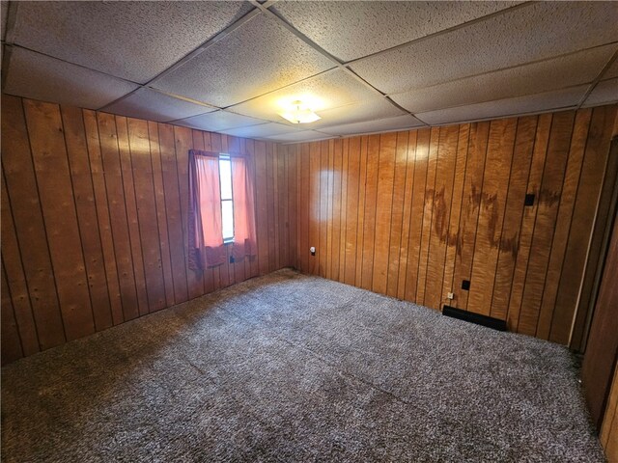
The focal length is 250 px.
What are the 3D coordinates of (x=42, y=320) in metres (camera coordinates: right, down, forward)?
(-2.42, 0.81, 2.31)

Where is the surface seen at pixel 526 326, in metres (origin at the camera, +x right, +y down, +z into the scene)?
(2.27, 0.99, 2.65)

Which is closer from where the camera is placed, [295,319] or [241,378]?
[241,378]

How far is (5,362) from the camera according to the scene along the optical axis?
84.6 inches

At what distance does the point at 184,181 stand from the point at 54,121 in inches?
47.7

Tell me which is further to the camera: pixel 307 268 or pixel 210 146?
pixel 307 268

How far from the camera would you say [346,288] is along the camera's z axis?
150 inches

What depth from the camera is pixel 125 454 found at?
4.74 ft

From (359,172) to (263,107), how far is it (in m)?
1.79

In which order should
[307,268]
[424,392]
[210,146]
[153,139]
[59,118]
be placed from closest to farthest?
[424,392] → [59,118] → [153,139] → [210,146] → [307,268]

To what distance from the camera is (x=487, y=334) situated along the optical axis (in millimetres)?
2666

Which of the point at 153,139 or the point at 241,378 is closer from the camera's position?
the point at 241,378

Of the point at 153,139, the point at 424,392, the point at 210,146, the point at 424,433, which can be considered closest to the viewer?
the point at 424,433

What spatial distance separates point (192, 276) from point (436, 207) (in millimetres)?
3228

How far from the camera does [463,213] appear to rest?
289cm

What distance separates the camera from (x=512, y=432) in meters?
1.59

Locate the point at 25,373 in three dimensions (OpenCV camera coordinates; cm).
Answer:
(-228, 115, 205)

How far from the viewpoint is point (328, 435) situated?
1558 mm

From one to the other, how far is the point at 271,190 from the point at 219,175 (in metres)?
0.96

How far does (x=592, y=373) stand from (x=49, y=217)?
450cm

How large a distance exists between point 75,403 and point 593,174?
450cm

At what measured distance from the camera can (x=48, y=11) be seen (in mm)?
1001

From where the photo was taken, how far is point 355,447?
58.7 inches
